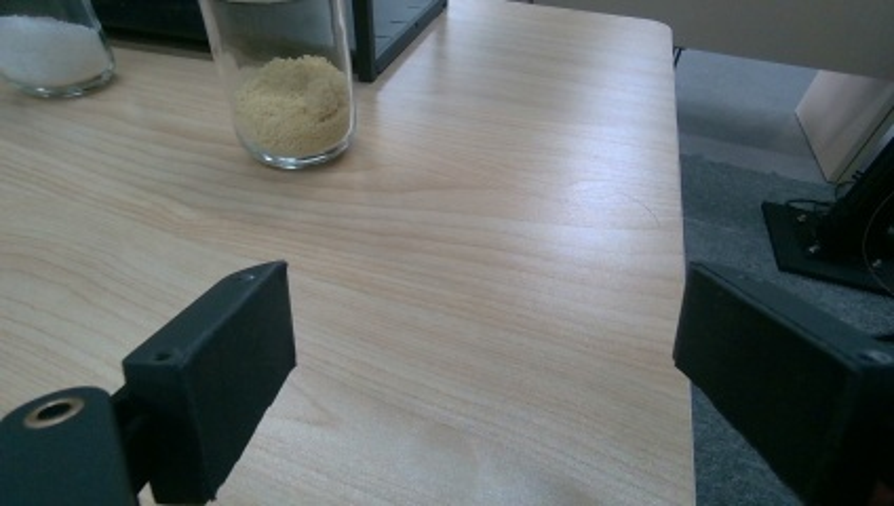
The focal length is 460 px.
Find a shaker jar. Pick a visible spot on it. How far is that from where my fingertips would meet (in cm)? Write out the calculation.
Where the fingertips would meet: pixel (482, 279), depth ≈ 11.2 cm
Shaker jar: pixel (277, 39), depth ≈ 18.6 cm
Ahead = object depth - fingertip depth = 18.6 - 11.2 = 7.4 cm
Right of the fingertips ≈ -7.7 cm
Down from the fingertips ≈ -9.4 cm
Total distance = √(ahead² + right² + down²) = √(7.4² + (-7.7)² + (-9.4)²) = 14.2 cm
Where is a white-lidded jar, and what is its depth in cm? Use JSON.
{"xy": [57, 60], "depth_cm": 26.3}
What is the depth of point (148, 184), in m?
0.217
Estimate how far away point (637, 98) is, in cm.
31.2
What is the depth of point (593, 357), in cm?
15.4
